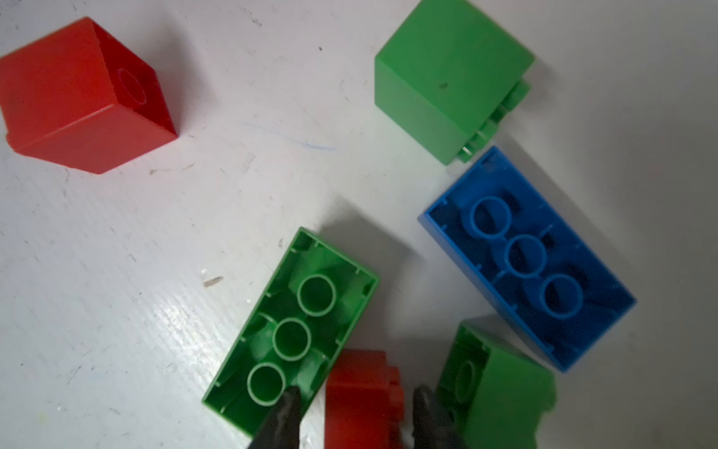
The spot at pixel (423, 21) and the spot at pixel (235, 291): which of them is farther from the lens?
the spot at pixel (235, 291)

camera to the spot at pixel (193, 411) distance pls
122 mm

The spot at pixel (214, 211): less than 200 mm from camera? Answer yes or no.
yes

Distance of the spot at pixel (126, 240) from the lens?
128 mm

Less than 70 mm between the lens and the spot at pixel (102, 210)? Answer yes or no.
no

